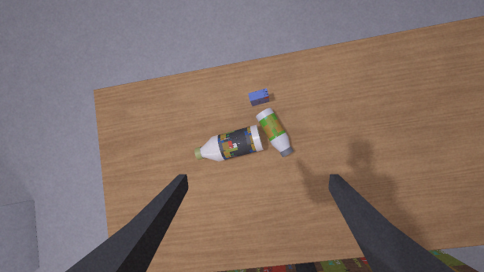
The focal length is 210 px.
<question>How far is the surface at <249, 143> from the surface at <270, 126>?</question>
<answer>roughly 63 mm</answer>
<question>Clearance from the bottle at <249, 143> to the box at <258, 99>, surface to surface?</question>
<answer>roughly 52 mm</answer>
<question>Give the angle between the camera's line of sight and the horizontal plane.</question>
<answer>roughly 81°</answer>
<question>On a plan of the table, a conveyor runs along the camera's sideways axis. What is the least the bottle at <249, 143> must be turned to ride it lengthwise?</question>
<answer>roughly 14°</answer>
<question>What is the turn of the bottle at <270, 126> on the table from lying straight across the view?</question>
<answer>roughly 60°</answer>
